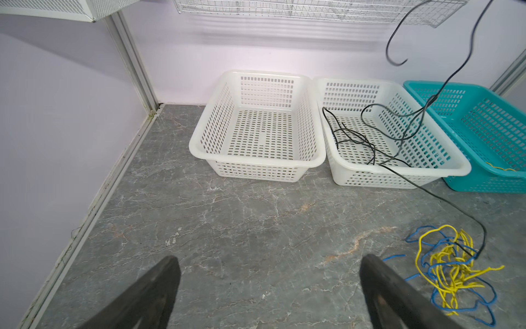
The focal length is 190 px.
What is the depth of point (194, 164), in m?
0.46
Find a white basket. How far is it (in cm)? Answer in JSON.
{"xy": [258, 135], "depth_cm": 53.0}
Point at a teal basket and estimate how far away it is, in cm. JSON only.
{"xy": [485, 125], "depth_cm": 55.0}
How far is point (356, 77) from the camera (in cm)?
61.7
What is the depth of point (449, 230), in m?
0.38
